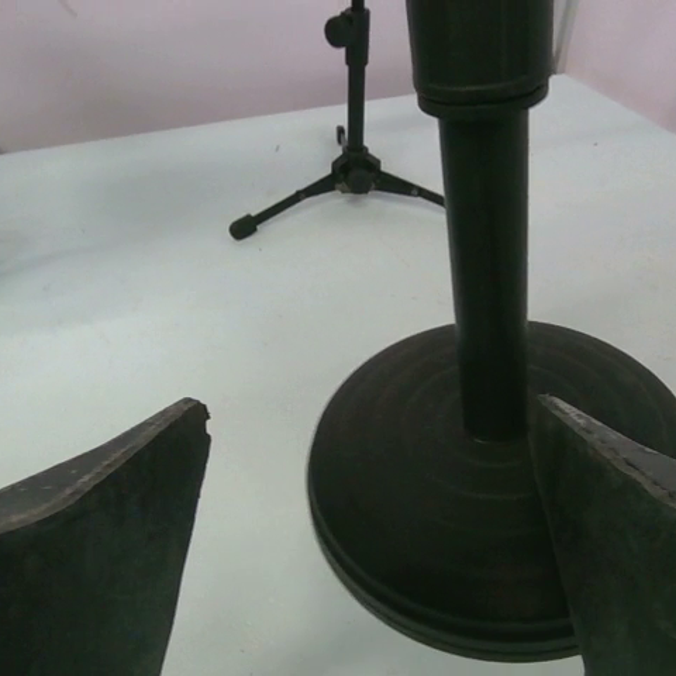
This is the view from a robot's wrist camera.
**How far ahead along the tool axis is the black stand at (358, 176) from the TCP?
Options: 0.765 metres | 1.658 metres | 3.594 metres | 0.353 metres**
0.353 metres

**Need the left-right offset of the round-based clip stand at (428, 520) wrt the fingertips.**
0.016 metres to the right

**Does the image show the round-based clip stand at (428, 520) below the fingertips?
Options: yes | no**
yes

